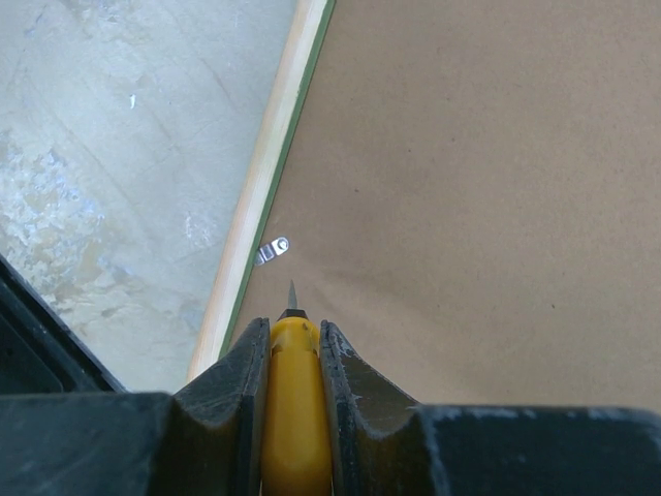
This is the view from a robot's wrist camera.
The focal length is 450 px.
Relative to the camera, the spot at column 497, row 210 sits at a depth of 0.22 metres.
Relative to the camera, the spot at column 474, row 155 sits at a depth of 0.22 metres.
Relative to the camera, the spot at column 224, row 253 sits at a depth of 0.24 metres.
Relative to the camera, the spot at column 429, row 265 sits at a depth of 0.22 metres.
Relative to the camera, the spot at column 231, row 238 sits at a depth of 0.24 metres.
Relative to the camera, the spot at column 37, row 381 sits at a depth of 0.29 metres.
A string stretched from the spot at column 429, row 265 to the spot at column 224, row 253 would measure 0.11 metres.
